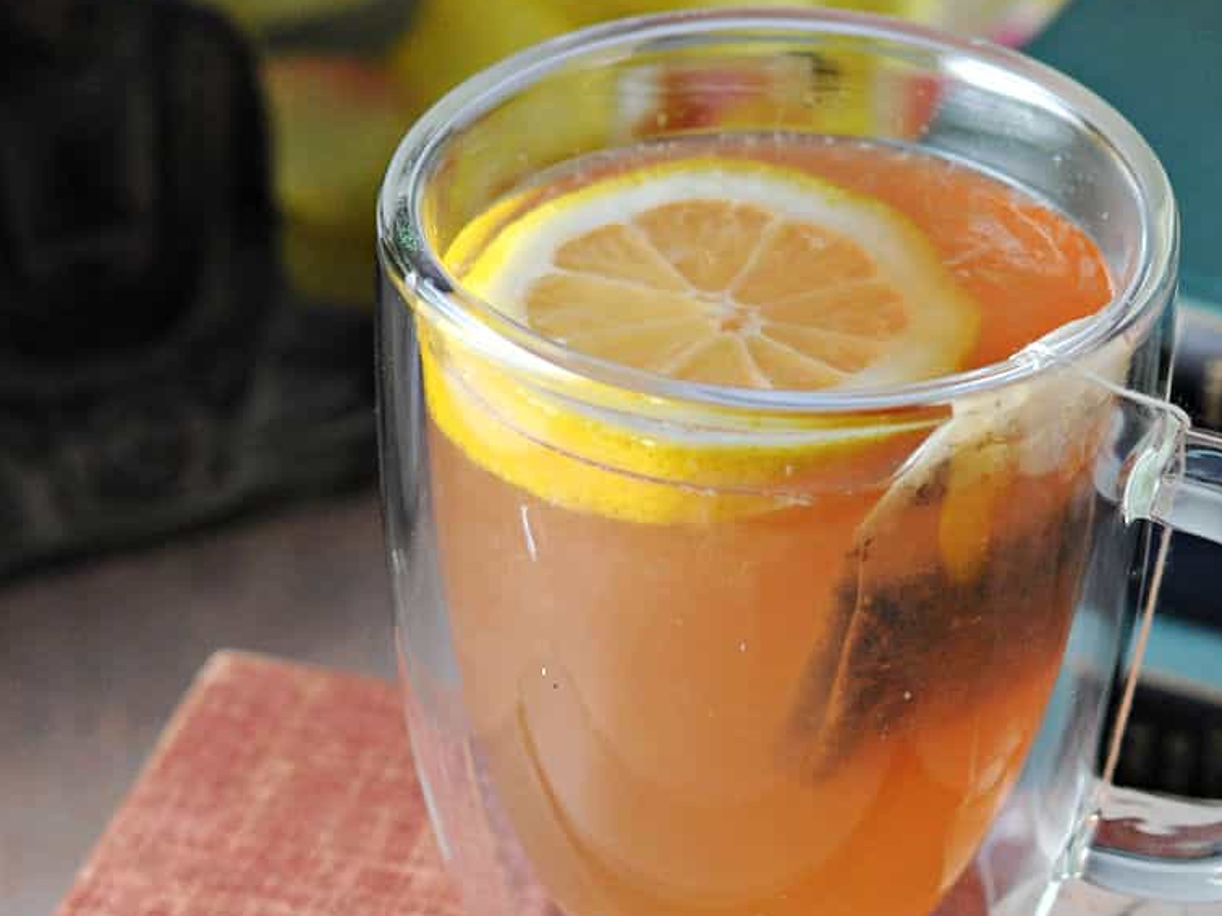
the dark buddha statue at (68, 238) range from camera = 84.9 cm
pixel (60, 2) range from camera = 83.0 cm
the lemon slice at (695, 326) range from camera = 57.1 cm
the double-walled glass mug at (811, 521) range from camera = 55.6 cm
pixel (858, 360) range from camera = 56.8 cm
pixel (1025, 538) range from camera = 57.3 cm
